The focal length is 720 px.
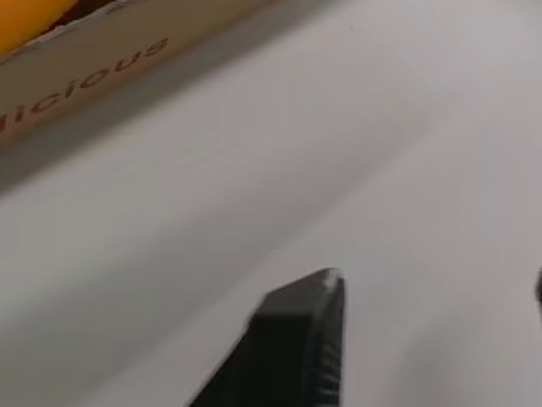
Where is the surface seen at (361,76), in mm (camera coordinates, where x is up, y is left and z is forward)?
(29, -21, 166)

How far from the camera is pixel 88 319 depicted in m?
0.135

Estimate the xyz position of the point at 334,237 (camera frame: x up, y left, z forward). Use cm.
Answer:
(-0.7, -1.3, 15.1)

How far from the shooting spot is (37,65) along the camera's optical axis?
0.115 m

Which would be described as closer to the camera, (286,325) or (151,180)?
(286,325)

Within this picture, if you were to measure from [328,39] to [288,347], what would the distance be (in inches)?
4.23

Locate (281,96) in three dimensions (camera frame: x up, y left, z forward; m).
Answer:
(0.023, -0.002, 0.159)

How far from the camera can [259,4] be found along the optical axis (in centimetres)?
15.6

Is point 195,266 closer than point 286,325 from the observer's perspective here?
No

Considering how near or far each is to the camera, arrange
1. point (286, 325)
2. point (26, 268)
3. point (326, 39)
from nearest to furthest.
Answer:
point (286, 325), point (26, 268), point (326, 39)

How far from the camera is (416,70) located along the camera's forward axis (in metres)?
0.171

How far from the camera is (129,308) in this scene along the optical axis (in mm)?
138

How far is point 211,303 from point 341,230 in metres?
0.031

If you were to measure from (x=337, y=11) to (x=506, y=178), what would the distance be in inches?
2.22

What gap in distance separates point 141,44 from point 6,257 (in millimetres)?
45

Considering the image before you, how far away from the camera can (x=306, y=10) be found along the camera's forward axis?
0.167 metres

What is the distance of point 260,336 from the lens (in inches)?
2.98

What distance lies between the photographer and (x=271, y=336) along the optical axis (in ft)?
0.248

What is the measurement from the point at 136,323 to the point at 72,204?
0.025 m

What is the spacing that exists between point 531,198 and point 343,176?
49 millimetres

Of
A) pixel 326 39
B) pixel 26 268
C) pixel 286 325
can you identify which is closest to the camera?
pixel 286 325

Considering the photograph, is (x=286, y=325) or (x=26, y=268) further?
(x=26, y=268)

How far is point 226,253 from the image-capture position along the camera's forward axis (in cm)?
14.5
